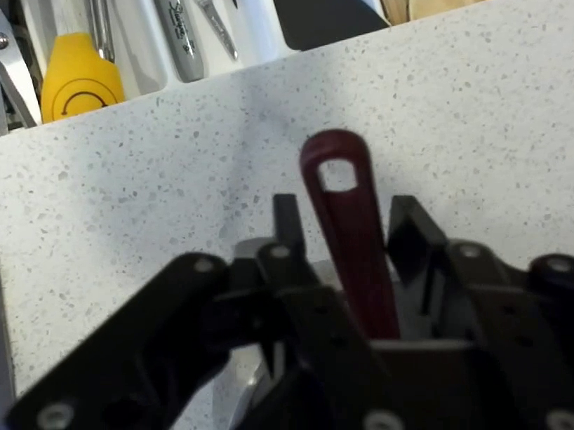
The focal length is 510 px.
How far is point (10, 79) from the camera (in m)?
0.385
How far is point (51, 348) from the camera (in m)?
0.282
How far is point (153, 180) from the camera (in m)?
0.294
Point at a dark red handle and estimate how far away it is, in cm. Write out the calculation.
Location: (355, 234)
Opposite edges: (326, 240), (382, 231)
Span in the image = sqrt((382 - 326)**2 + (240 - 231)**2) = 57 px
True span ~ 1.8 cm
Distance = focal length * true span / span in the image = 510 * 1.8 / 57 = 16.1 cm
